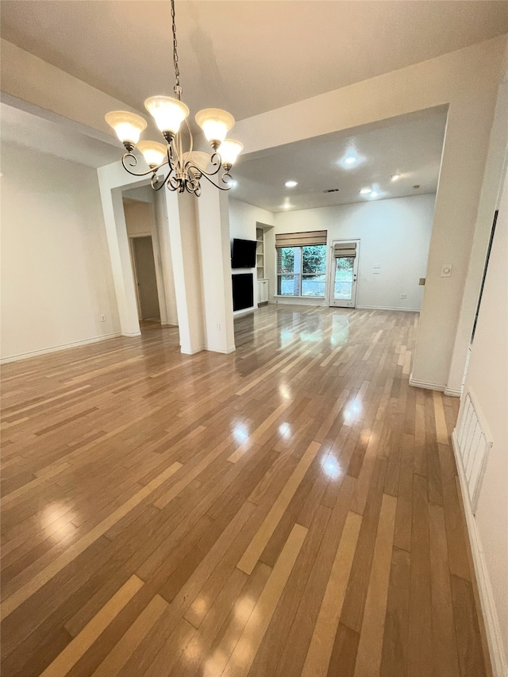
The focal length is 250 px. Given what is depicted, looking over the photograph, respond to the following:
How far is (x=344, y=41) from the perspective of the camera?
2061 millimetres

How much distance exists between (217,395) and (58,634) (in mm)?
1941

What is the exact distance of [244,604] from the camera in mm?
1066

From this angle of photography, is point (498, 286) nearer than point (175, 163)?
Yes

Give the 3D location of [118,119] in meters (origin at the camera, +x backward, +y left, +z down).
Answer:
(-1.71, 0.91, -1.47)

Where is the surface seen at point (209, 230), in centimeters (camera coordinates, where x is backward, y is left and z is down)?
(-379, 66, -161)

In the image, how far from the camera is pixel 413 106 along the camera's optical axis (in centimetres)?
234

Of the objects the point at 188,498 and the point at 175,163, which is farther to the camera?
the point at 175,163

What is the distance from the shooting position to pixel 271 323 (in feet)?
21.1

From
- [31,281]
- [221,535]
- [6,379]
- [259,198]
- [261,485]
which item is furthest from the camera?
[259,198]

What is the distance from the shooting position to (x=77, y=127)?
8.72 ft

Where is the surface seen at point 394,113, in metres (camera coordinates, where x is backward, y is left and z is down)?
(-2.39, -1.31, -2.11)

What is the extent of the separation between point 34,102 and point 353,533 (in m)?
4.11

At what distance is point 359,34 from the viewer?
6.57 ft

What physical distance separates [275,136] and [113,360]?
379cm

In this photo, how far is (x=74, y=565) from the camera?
123 cm

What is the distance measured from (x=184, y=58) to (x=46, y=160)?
10.8ft

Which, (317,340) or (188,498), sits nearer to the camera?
(188,498)

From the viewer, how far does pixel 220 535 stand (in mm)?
1352

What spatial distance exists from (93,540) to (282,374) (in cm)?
243

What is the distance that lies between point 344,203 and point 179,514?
340 inches

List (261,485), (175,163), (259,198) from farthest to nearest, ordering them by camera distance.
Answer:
(259,198) > (175,163) > (261,485)

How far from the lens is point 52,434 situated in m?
2.21
